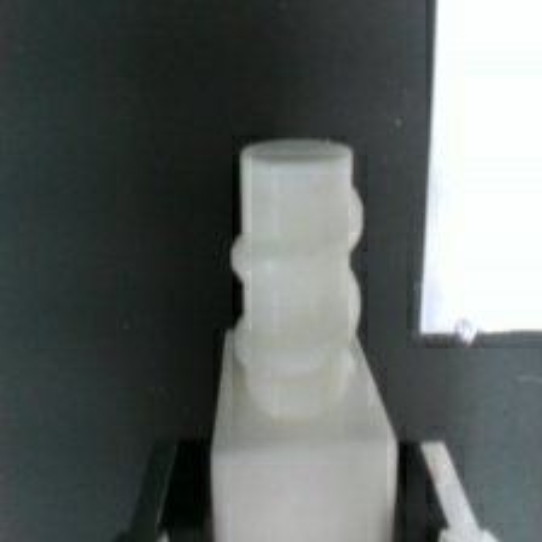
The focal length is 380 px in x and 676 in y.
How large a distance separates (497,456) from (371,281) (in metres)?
0.044

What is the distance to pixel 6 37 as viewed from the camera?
8.5cm

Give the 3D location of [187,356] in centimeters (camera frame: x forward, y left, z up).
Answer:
(9.6, 2.2, -1.3)

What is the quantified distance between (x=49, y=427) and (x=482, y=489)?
0.113m

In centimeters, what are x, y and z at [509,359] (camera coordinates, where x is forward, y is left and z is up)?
(9.9, -6.0, -1.3)

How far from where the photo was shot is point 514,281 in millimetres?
96

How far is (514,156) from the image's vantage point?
93 millimetres

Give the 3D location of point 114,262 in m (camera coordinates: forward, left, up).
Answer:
(0.092, 0.038, 0.001)

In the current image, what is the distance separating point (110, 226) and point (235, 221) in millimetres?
30

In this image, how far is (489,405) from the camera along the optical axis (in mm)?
100

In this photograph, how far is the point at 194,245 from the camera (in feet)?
0.303

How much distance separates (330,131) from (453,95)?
0.096 ft

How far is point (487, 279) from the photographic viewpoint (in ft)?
0.315

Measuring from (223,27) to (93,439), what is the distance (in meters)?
0.066

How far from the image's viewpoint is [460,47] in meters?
0.089

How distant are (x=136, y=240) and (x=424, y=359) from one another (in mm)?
74

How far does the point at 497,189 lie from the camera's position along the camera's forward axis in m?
0.093

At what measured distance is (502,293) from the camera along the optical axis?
0.097m
